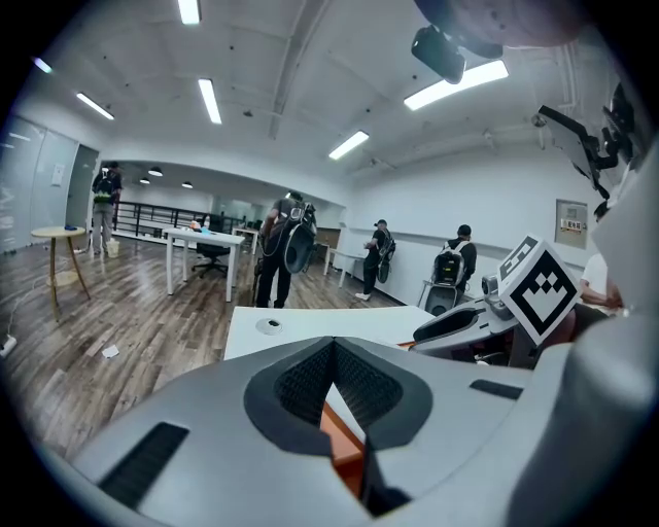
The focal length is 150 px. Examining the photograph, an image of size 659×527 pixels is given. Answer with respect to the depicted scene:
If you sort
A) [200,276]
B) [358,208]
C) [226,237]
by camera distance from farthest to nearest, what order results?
[358,208] > [200,276] > [226,237]

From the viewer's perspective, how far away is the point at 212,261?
2.28 metres

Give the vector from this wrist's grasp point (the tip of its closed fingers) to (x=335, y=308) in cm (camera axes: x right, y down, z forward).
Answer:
(3.8, 64.4, 214.9)

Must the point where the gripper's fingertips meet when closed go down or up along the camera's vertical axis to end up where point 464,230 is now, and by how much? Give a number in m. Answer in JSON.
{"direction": "up", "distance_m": 0.440}

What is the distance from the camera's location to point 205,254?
209.2 centimetres

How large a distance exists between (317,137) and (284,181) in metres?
1.41

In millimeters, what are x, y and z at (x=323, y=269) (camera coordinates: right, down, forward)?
(-250, 235, 4710)

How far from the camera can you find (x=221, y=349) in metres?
0.96

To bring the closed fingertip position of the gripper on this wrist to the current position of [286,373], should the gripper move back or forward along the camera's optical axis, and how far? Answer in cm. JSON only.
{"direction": "back", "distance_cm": 5.1}

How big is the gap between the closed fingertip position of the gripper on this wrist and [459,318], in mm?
172

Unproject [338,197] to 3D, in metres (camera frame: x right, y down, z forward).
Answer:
(0.187, -1.958, 4.526)

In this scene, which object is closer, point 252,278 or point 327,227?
point 252,278

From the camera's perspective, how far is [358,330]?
416 millimetres

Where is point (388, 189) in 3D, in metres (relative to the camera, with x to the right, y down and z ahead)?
(1.361, -1.726, 3.440)

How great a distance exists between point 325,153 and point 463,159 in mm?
3259

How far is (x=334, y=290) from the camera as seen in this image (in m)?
3.04

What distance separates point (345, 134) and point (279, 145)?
175.8 cm

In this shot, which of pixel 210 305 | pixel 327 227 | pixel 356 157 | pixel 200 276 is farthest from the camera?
pixel 327 227

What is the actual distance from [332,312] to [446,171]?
3213 mm

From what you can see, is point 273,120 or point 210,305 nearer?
point 210,305

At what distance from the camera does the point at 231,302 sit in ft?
5.39

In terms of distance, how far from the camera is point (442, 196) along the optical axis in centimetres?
230.0

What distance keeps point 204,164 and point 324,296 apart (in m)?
4.22

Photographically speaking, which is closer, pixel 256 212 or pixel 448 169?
pixel 448 169

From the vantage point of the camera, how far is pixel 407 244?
9.695 feet

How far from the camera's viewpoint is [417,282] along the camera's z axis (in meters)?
2.66

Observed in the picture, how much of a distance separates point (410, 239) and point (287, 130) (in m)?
3.73
